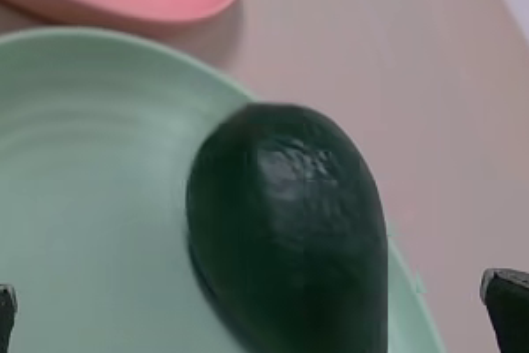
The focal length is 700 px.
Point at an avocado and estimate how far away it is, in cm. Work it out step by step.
Position in the image: (286, 228)
Opposite edges: (191, 255), (387, 255)
Span in the image = 387 - 191 = 196 px
Physical span: about 5.3 cm
Depth = focal length * physical span / span in the image = 700 * 5.3 / 196 = 18.9 cm
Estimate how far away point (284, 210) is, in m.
0.176
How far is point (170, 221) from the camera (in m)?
0.213
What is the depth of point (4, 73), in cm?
18.0
